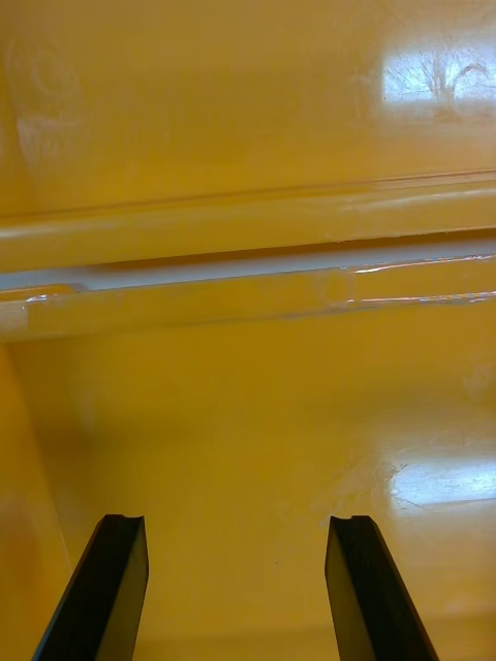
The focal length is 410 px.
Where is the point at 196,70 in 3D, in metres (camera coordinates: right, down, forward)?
(-0.018, -0.111, 0.172)

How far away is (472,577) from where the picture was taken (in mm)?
256

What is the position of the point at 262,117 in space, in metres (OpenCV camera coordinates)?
(0.010, -0.094, 0.178)

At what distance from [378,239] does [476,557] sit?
22.7cm

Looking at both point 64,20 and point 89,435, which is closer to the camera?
point 64,20

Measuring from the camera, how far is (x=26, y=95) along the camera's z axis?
0.572ft

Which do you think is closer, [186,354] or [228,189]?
[228,189]

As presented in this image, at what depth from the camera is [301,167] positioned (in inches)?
7.27

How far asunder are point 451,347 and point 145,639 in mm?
265

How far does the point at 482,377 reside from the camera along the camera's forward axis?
0.216 metres

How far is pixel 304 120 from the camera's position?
17.9 centimetres

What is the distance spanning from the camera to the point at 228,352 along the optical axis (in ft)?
0.686

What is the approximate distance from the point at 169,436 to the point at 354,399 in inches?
4.01

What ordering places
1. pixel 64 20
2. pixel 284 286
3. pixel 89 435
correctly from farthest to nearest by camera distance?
pixel 89 435, pixel 64 20, pixel 284 286

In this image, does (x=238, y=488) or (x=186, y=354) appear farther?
(x=238, y=488)

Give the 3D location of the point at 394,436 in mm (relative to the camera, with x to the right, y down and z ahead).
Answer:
(86, 59, 226)

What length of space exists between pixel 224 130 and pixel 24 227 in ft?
0.318

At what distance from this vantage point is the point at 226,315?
5.40 inches

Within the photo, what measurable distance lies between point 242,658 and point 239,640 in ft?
0.053

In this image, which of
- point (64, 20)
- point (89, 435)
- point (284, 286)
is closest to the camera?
point (284, 286)

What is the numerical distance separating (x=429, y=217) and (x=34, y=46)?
17.3 cm

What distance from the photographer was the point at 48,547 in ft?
0.752

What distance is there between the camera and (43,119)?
0.177m
